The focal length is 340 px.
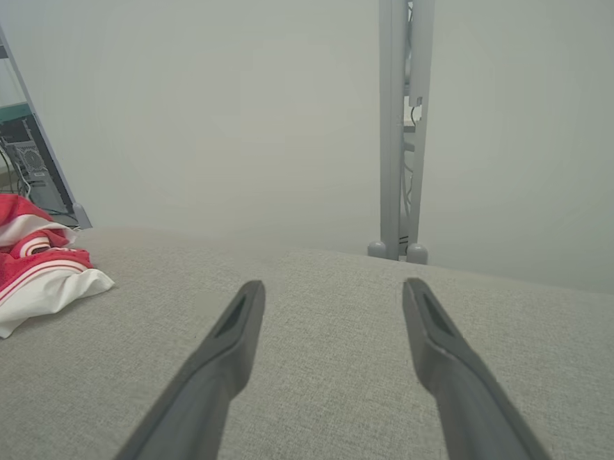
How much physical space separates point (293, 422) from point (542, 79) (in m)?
0.53

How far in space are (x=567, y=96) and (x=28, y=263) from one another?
0.68 m

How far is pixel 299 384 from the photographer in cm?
22.5

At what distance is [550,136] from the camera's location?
482mm

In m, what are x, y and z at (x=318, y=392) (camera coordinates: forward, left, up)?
(0.217, -0.007, -0.107)

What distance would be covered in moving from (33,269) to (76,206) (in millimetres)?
907

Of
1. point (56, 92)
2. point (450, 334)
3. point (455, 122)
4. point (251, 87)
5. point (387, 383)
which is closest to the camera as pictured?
point (450, 334)

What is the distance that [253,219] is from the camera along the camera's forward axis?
816 millimetres

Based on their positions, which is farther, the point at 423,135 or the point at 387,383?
the point at 423,135

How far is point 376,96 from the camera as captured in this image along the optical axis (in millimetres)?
572

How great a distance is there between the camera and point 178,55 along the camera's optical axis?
0.72 m

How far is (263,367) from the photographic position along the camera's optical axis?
0.798 ft

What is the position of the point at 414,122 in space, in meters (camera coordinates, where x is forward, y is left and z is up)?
(0.571, -0.177, 0.177)

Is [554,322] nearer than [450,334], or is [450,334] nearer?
[450,334]

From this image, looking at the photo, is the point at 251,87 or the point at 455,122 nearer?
the point at 455,122

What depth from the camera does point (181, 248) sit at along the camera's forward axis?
0.46 metres

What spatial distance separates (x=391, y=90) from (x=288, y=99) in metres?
0.19

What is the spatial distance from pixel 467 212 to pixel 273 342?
46.1 centimetres

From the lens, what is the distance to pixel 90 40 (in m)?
0.81

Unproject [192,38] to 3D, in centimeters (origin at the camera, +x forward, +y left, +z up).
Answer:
(68.5, 21.6, 36.0)

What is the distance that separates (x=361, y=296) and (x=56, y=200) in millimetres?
1848

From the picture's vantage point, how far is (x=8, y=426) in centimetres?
22.3

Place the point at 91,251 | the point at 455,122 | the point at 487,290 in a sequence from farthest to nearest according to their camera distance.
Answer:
the point at 455,122, the point at 91,251, the point at 487,290
